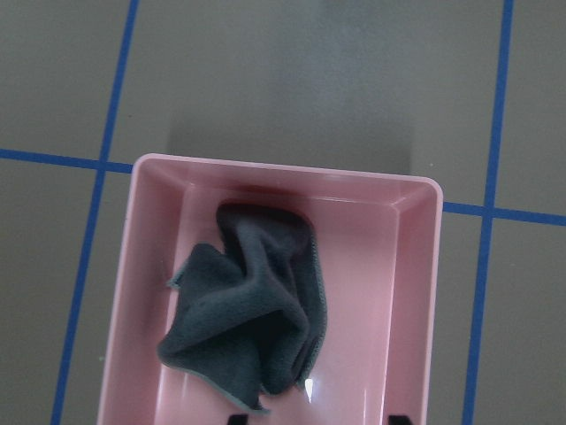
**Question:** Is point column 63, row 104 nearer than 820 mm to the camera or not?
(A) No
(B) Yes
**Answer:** B

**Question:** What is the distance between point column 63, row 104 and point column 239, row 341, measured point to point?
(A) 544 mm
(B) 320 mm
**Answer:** B

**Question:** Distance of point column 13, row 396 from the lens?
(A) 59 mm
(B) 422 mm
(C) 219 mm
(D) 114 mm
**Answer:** B

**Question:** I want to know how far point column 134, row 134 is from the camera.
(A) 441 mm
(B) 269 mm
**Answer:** A

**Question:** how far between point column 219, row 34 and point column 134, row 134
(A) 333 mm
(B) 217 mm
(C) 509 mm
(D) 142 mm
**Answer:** D

